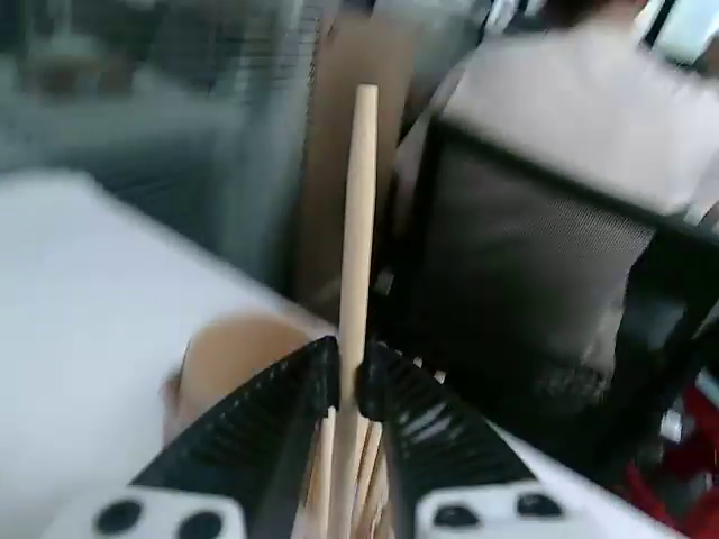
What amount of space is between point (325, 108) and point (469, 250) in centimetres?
50.8

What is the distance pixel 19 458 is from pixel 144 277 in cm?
23.9

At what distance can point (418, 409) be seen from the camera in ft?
0.333

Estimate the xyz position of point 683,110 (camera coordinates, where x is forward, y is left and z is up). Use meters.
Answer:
(0.677, -0.414, 0.213)

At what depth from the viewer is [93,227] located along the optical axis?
623 millimetres

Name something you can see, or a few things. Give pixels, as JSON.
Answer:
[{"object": "single chopstick", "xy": [362, 215]}]

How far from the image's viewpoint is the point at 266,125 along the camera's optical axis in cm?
109.3

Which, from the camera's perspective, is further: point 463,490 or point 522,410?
point 522,410

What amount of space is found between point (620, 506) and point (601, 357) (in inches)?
13.87

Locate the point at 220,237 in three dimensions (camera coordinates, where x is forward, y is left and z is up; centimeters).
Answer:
(112.1, 33.6, 7.2)

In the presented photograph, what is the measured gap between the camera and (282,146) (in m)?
1.154

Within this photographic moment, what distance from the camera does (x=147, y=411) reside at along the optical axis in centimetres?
42.6

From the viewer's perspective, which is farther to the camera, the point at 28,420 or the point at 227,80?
the point at 227,80

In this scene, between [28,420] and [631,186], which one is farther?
[631,186]

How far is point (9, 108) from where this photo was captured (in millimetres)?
779

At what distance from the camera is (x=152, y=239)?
2.076 feet

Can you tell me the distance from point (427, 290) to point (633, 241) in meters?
0.331

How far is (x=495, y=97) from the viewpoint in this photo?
745 mm
